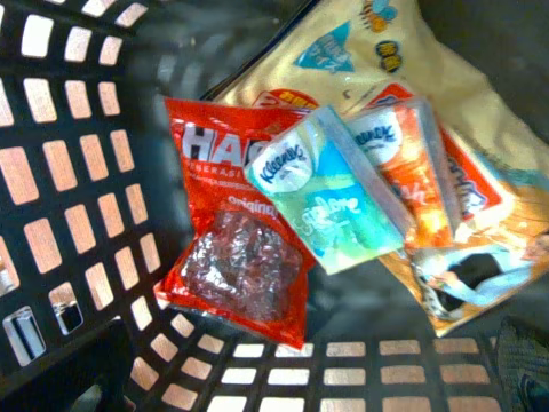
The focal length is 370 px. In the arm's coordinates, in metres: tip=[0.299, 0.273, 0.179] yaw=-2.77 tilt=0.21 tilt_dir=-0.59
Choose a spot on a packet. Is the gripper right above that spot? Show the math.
Packet: pixel (311, 172)
Where the gripper would land: (338, 224)
Gap right in the image ≈ -0.013 m
Gap up in the image ≈ 0.025 m
Image right, in the arm's axes = (cos(yaw), sin(yaw)) = (cos(-2.77), sin(-2.77)) = (-0.932, -0.363)
Image up, in the arm's axes = (-sin(yaw), cos(yaw)) = (0.363, -0.932)
Move = gap right × image right + gap up × image up = -0.013 × (-0.932, -0.363) + 0.025 × (0.363, -0.932) = (0.021, -0.019) m
Target = tip + move = (0.299, 0.273) + (0.021, -0.019) = (0.320, 0.254) m
Length of the move = √(0.021² + (-0.019)²) = 0.028 m
Lined up (within 0.02 m)? 0.028 ≥ 0.02, so no
